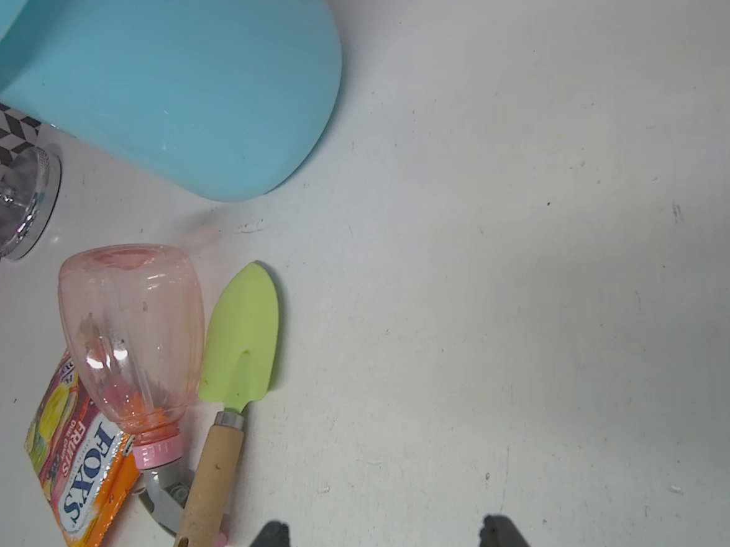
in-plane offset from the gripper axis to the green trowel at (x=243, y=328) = 76 millimetres to the left, then 60 millimetres down
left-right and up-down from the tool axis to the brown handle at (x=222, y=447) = 81 millimetres to the left, then 108 millimetres down
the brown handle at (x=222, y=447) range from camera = 258 millimetres
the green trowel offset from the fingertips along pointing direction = 180 millimetres
